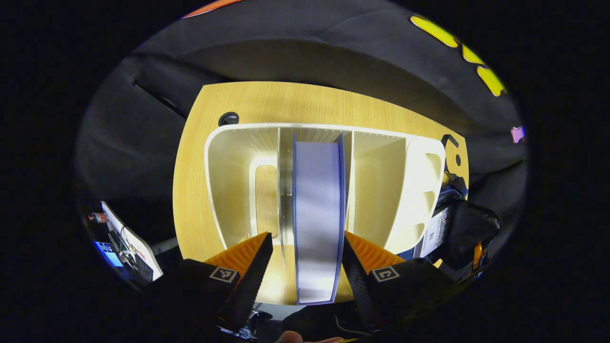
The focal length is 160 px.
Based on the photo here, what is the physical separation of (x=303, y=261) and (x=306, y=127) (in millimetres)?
134

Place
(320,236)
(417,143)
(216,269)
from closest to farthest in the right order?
(216,269)
(320,236)
(417,143)

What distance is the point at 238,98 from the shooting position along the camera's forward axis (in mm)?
305

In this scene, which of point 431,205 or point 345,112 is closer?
point 431,205

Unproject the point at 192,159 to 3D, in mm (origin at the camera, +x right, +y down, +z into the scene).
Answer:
(-258, -36, 276)

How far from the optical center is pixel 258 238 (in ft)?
0.419

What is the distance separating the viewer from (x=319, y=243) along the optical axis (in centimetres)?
10.9

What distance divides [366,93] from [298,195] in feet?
1.295

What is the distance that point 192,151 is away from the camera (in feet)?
0.911

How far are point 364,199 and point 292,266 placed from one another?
0.240 m

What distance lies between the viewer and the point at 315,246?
109 millimetres

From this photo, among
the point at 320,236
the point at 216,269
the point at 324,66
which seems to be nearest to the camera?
the point at 216,269

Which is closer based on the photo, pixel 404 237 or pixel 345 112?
pixel 404 237

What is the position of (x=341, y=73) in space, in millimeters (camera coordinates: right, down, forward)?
(86, -263, 267)

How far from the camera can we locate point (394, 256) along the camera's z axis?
3.18 inches

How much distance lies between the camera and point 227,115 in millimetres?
286

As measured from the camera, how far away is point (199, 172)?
10.93 inches

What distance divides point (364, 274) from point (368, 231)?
205 millimetres

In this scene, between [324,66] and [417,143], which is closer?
[417,143]

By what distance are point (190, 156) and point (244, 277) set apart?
0.330m

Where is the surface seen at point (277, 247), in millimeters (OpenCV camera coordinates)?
(-60, 185, 294)

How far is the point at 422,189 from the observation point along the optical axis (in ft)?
0.591

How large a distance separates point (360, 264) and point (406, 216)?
6.15 inches
